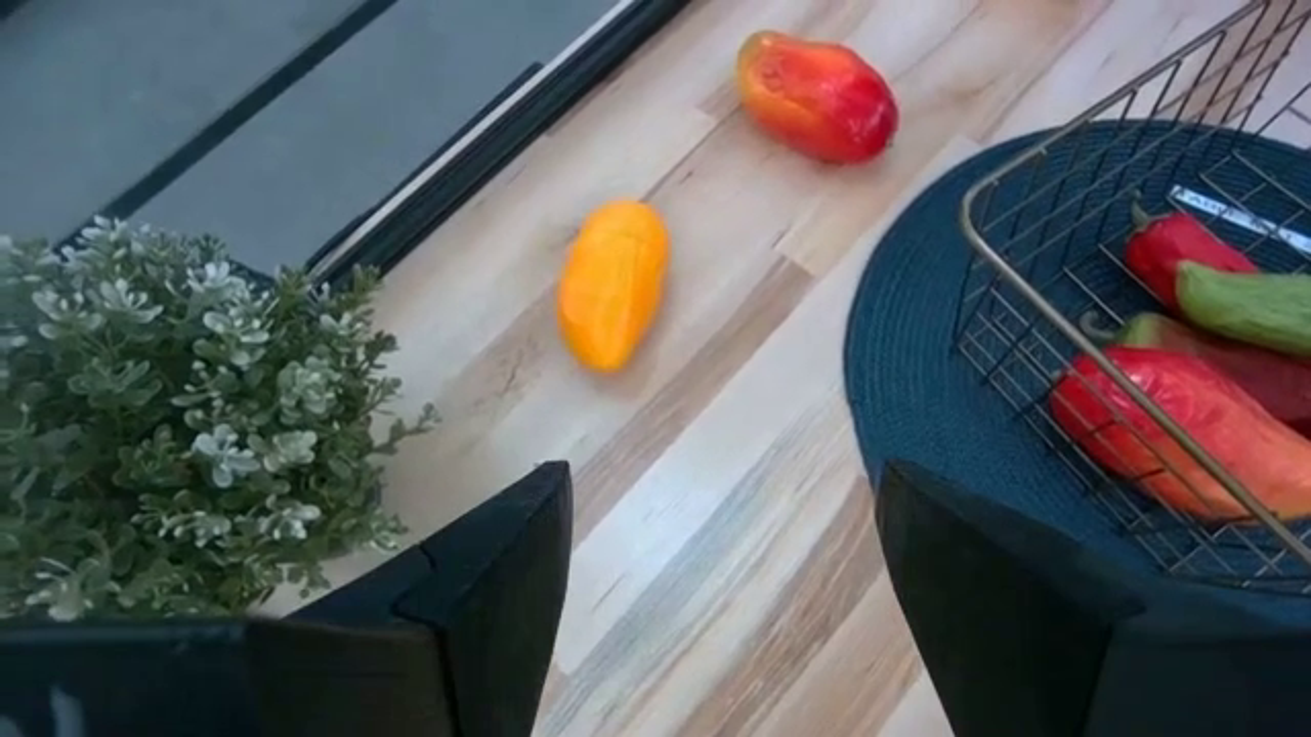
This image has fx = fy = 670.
If this photo were mirrored horizontally, would the bushy potted plant appear to the left or right of the orange pepper near [611, 279]?
A) right B) left
A)
A shout from the camera bounces off each object. Which of the bushy potted plant or the orange pepper near [611, 279] sends its echo back slower?
A) the orange pepper B) the bushy potted plant
A)
To nest the bushy potted plant onto the orange pepper near [611, 279], which horizontal direction must the bushy potted plant move as the camera sees it: right or left?
A) left B) right
B)
Sorting items by how far they are from the camera, closest first, does the orange pepper near [611, 279] come after the bushy potted plant?
A) yes B) no
A)
